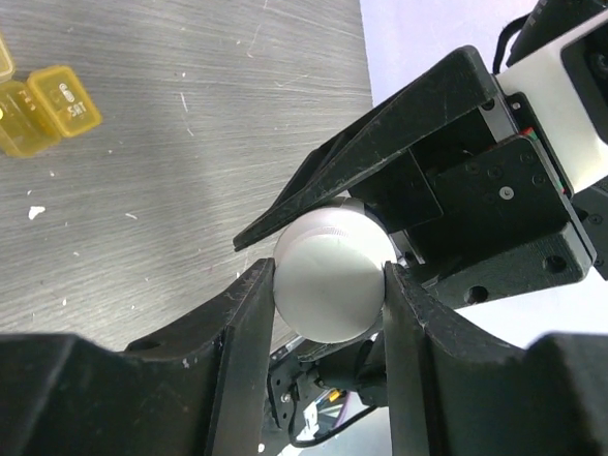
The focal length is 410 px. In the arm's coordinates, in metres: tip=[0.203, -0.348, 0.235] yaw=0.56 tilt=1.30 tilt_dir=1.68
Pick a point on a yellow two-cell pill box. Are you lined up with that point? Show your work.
Yellow two-cell pill box: pixel (56, 87)
Going straight down, the gripper lands at: (48, 276)
Offset right in the picture: about -0.021 m
Offset up in the picture: about 0.116 m
Picture right, in the arm's axes = (cos(yaw), sin(yaw)) = (cos(0.56), sin(0.56)) = (0.847, 0.531)
Picture up, in the arm's axes = (-sin(yaw), cos(yaw)) = (-0.531, 0.847)
Move = offset right * picture right + offset up * picture up = -0.021 * (0.847, 0.531) + 0.116 * (-0.531, 0.847) = (-0.079, 0.087) m
Goal = tip + move = (0.203, -0.348) + (-0.079, 0.087) = (0.124, -0.261) m
Distance to move = sqrt((-0.079)^2 + 0.087^2) = 0.118 m
Lined up (within 0.02 m)? 0.118 >= 0.02, so no
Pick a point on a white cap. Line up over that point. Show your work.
White cap: pixel (334, 250)
Going straight down, the gripper lands at: (48, 276)
Offset right in the picture: about -0.013 m (measured in the arm's xy plane; from this camera angle, the point appears right of the landing spot)
Offset up in the picture: about 0.005 m
Picture right, in the arm's axes = (cos(yaw), sin(yaw)) = (cos(0.56), sin(0.56)) = (0.847, 0.531)
Picture up, in the arm's axes = (-sin(yaw), cos(yaw)) = (-0.531, 0.847)
Move = offset right * picture right + offset up * picture up = -0.013 * (0.847, 0.531) + 0.005 * (-0.531, 0.847) = (-0.014, -0.003) m
Goal = tip + move = (0.203, -0.348) + (-0.014, -0.003) = (0.189, -0.351) m
Distance to move = sqrt((-0.014)^2 + (-0.003)^2) = 0.014 m
Lined up already (within 0.02 m)? 0.014 < 0.02, so yes
